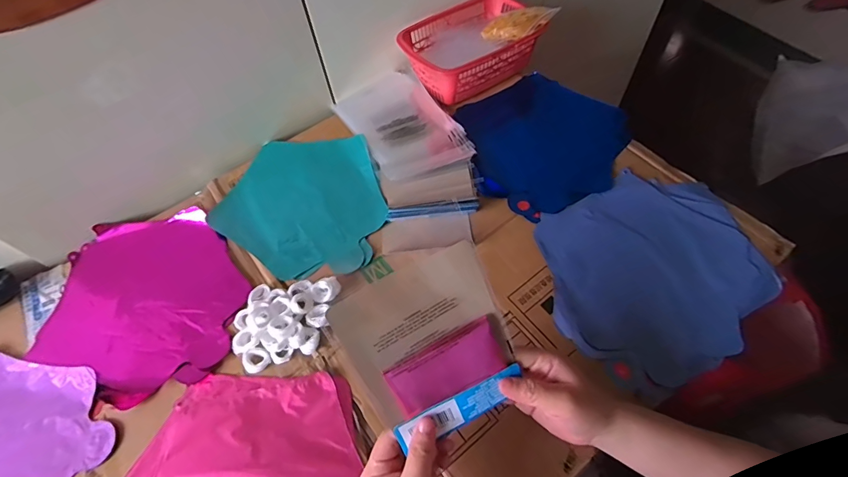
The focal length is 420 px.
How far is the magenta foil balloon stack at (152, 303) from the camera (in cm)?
50.7
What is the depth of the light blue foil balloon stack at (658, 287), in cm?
49.7
